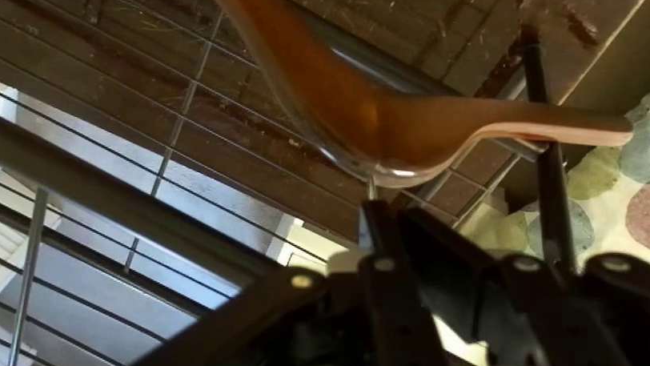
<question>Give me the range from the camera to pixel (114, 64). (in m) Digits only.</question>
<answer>0.551</answer>
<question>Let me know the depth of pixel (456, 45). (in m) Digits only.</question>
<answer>0.471</answer>
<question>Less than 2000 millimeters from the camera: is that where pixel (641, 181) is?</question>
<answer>yes</answer>
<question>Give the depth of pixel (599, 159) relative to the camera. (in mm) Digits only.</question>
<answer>1157</answer>
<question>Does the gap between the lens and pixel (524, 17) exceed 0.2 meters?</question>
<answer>yes</answer>
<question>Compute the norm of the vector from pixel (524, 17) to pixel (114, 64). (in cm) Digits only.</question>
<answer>36.7</answer>
